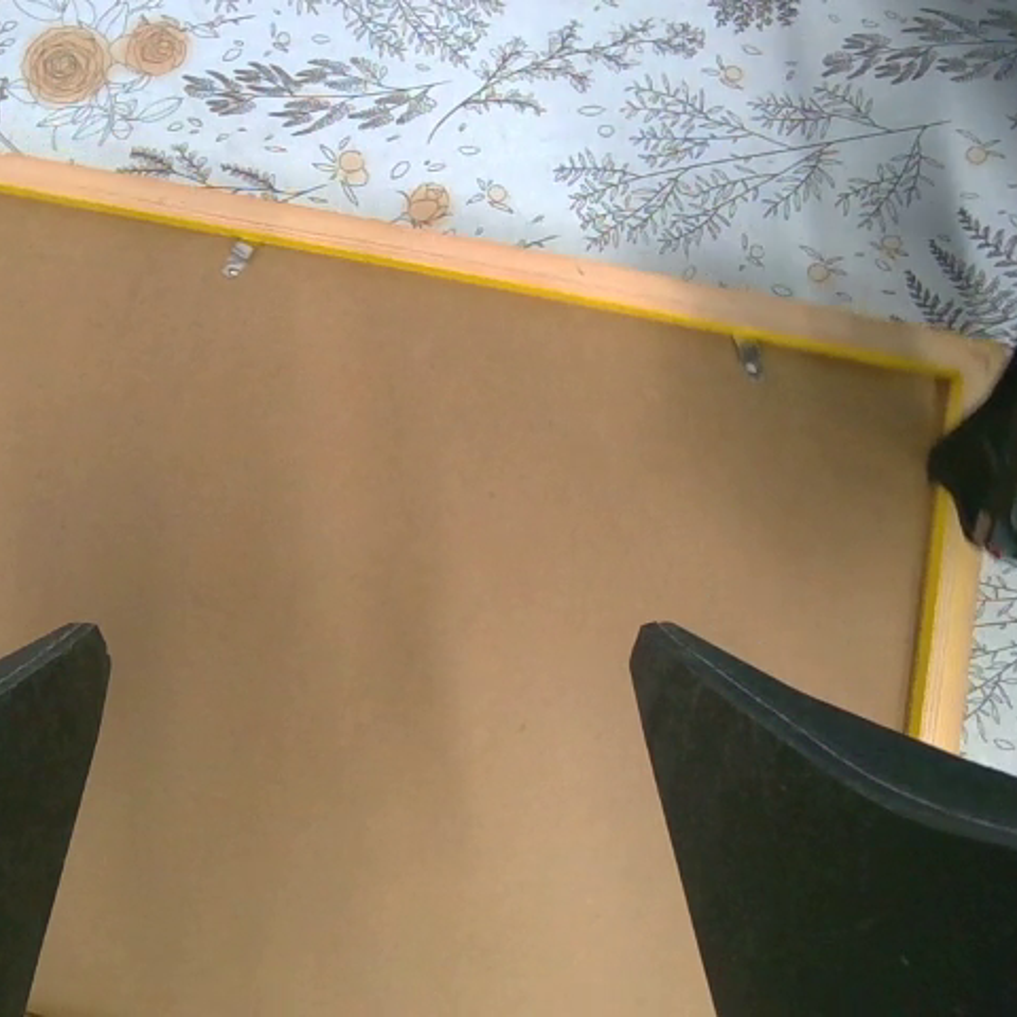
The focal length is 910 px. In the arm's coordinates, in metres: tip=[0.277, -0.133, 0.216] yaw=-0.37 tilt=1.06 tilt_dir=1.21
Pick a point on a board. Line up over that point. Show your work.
Board: pixel (367, 465)
Spot straight below the gripper: (387, 668)
Error right in the picture: about -0.008 m
Error up in the picture: about 0.079 m
Picture right, in the arm's axes = (cos(yaw), sin(yaw)) = (cos(-0.37), sin(-0.37)) = (0.932, -0.362)
Picture up, in the arm's axes = (-sin(yaw), cos(yaw)) = (0.362, 0.932)
Move = error right * picture right + error up * picture up = -0.008 * (0.932, -0.362) + 0.079 * (0.362, 0.932) = (0.021, 0.077) m
Target = tip + move = (0.277, -0.133) + (0.021, 0.077) = (0.298, -0.056) m
Distance to move = sqrt(0.021^2 + 0.077^2) = 0.080 m
Lined up to begin with (within 0.02 m)? 0.080 >= 0.02, so no
